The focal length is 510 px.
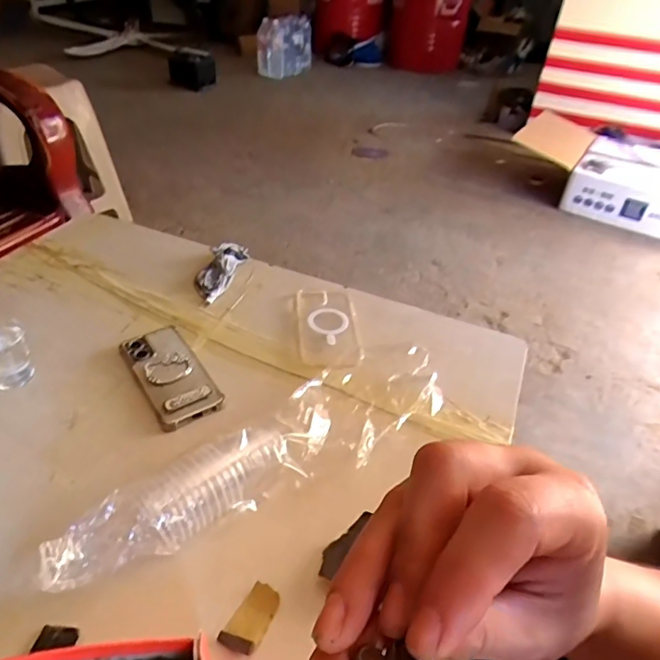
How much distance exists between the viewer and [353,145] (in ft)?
8.838

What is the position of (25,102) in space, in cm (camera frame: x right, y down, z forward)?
(-66.2, -49.5, 110.3)

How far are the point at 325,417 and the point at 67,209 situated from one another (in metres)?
1.013

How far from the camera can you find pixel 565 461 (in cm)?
108.8

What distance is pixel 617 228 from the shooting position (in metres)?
1.797

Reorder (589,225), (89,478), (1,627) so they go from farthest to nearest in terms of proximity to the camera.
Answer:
(589,225)
(89,478)
(1,627)

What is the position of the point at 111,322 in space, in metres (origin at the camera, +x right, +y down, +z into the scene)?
(-0.302, -0.010, 0.700)

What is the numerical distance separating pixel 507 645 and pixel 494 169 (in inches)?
95.52

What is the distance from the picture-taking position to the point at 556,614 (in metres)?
0.173

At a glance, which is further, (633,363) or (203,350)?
(633,363)

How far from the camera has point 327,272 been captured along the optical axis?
1599 mm

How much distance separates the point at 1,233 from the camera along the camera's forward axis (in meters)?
1.133

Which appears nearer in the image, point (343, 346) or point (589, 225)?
point (343, 346)

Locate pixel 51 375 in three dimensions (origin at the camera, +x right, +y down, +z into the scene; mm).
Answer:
(-344, 57, 626)

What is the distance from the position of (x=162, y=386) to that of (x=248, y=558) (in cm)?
23.0

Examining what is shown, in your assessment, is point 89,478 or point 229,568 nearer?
point 229,568

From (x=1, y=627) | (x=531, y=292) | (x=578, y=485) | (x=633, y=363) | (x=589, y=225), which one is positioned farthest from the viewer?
(x=589, y=225)

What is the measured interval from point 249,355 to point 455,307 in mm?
947

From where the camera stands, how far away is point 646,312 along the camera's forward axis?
1.487 metres

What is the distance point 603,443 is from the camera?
112.6cm

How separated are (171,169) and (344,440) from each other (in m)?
1.803

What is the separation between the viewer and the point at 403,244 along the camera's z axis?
5.806ft

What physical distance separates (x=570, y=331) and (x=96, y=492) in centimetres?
128.9
